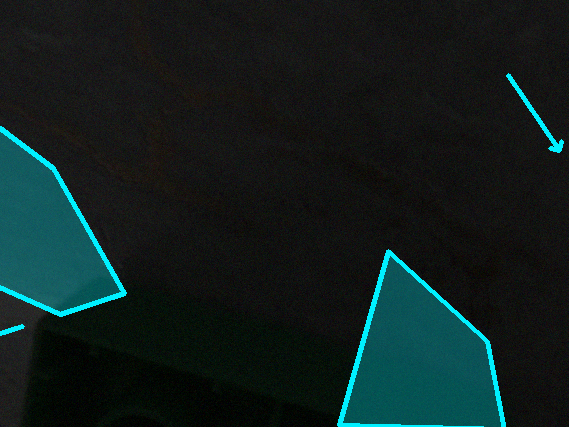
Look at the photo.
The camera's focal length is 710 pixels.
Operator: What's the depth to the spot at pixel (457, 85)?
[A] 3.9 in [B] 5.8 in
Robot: A
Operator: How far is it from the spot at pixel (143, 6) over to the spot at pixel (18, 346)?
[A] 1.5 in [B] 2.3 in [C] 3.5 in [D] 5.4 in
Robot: B
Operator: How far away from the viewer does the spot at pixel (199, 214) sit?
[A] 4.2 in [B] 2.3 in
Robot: A
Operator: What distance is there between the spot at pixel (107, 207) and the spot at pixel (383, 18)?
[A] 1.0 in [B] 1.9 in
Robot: B
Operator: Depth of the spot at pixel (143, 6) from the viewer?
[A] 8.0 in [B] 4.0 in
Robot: B
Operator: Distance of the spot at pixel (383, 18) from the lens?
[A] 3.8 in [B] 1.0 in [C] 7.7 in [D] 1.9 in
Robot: A
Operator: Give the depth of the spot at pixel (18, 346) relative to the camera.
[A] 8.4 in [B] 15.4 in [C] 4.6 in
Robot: C
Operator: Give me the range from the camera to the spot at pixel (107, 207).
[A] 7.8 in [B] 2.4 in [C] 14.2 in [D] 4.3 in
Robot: D
